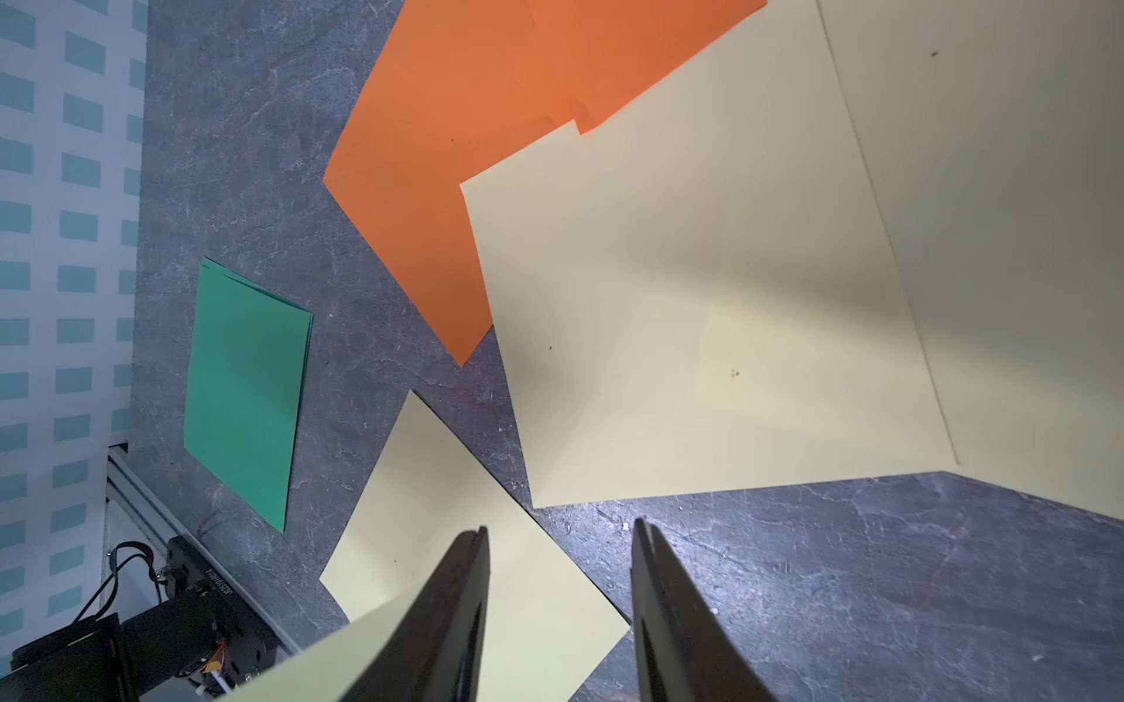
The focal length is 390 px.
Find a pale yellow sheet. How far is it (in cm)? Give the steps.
Position in the image: (708, 337)
Edge pixels: (631, 104), (746, 487)
Apparent size = √((746 − 631)² + (487 − 104)²) = 400 px
True size ≈ 18.3 cm
Depth = focal length × true size / apparent size = 390 × 18.3 / 400 = 17.8 cm
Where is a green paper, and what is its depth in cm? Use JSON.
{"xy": [252, 327], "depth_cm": 36.3}
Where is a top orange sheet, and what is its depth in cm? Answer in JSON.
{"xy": [489, 71], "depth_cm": 23.7}
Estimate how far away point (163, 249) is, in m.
0.446
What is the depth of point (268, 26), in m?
0.340
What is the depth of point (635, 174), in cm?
20.0
